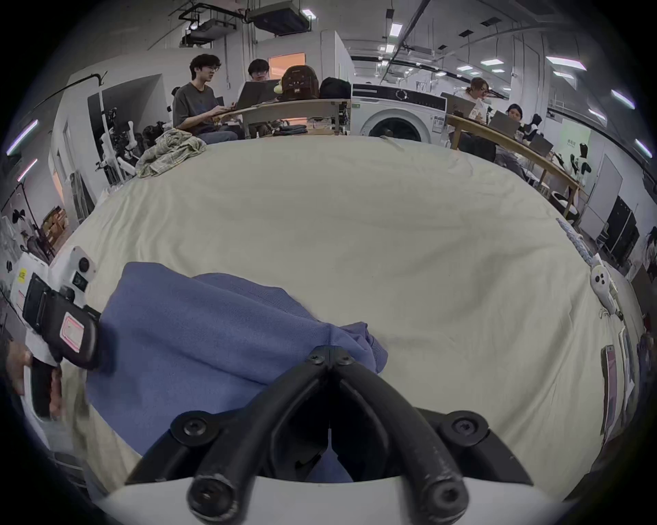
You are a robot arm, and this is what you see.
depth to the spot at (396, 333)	13.7 centimeters
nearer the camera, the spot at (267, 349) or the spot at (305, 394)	the spot at (305, 394)
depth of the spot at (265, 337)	11.7 centimeters
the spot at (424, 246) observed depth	20.2 centimeters
